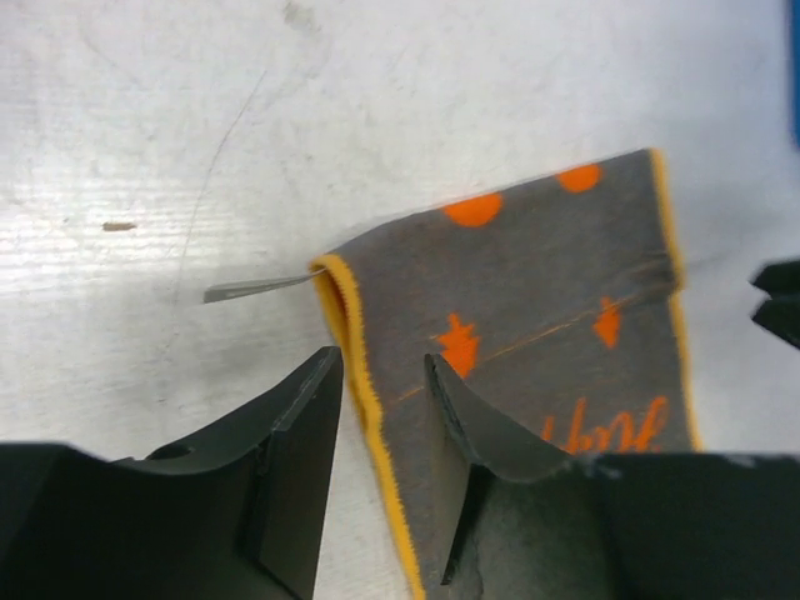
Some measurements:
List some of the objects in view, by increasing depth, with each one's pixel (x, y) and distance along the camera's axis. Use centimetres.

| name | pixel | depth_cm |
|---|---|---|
| black plastic part | [779, 314] | 21.2 |
| gray cloth | [551, 298] | 30.5 |

